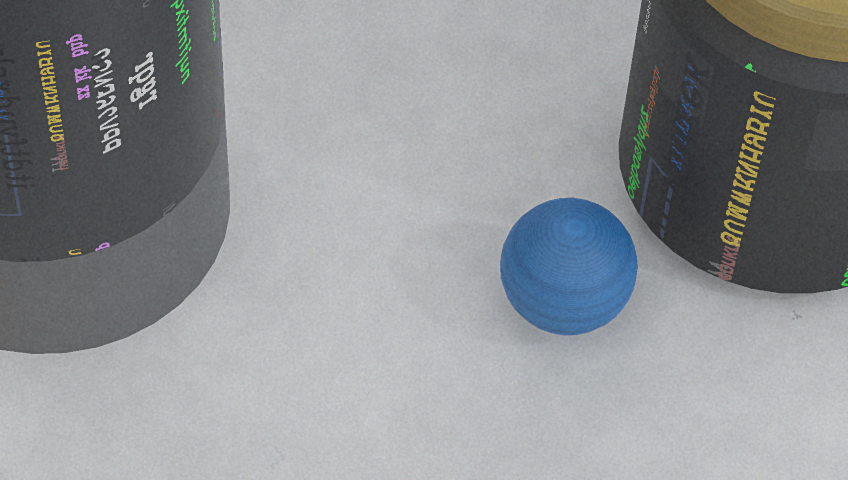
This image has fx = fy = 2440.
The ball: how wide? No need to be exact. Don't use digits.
thirty-three millimetres
